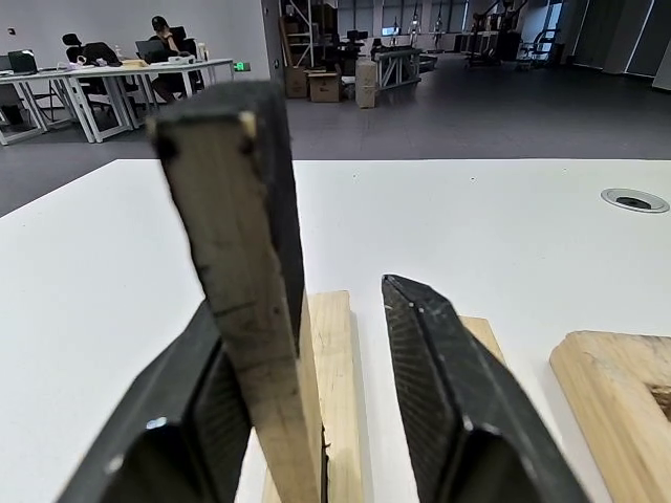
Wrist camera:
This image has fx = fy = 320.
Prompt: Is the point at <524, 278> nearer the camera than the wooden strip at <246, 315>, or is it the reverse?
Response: the wooden strip at <246, 315>

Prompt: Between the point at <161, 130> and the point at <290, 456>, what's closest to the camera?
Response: the point at <161, 130>

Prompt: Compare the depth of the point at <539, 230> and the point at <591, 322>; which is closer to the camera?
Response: the point at <591, 322>

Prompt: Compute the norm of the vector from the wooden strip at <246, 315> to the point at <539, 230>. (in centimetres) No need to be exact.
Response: approx. 32 cm

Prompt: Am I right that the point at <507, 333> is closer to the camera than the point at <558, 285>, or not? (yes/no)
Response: yes

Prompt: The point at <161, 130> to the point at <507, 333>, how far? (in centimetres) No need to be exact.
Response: approx. 21 cm

